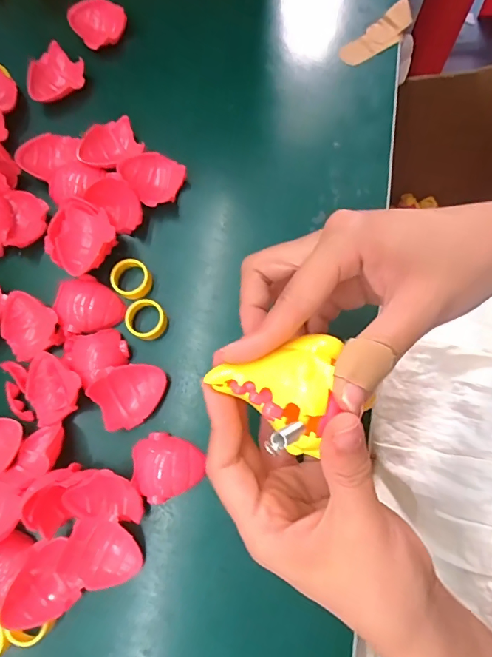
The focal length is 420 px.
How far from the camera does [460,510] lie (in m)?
0.303

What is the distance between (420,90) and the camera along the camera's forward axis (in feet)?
2.123

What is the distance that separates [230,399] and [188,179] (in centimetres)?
19.0

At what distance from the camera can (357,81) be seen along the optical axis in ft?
1.024

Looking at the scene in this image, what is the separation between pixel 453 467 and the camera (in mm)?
314

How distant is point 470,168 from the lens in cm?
86.2

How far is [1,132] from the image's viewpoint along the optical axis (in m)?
0.312

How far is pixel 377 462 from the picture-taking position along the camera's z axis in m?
0.355

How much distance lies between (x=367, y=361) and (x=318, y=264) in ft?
0.150

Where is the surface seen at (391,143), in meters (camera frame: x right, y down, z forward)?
(0.105, -0.134, 0.306)

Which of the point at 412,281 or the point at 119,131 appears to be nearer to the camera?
the point at 412,281

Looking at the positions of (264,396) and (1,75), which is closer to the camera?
(264,396)

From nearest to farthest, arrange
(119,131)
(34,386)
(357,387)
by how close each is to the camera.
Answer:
(357,387), (34,386), (119,131)

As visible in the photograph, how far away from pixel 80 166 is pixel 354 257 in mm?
221

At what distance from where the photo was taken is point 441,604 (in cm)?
18.9

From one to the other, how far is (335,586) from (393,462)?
7.17 inches

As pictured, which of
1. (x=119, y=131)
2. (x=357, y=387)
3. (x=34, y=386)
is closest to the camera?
(x=357, y=387)

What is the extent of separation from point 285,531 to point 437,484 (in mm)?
188

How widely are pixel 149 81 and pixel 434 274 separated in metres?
0.288

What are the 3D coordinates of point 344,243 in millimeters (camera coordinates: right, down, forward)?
(41, -36, 178)

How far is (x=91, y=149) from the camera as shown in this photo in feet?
0.999

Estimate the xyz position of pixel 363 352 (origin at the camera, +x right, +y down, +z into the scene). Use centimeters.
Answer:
(4.7, 1.0, 17.0)
